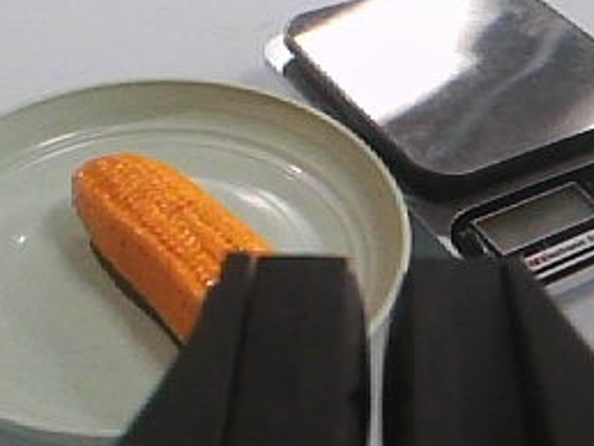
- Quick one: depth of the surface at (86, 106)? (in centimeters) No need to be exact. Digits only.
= 51
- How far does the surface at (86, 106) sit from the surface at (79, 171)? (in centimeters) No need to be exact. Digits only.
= 7
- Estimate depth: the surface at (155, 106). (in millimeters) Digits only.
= 517
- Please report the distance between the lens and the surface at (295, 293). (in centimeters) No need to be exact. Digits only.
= 11
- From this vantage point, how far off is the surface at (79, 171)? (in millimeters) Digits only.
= 454
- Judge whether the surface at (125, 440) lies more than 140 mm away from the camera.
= no
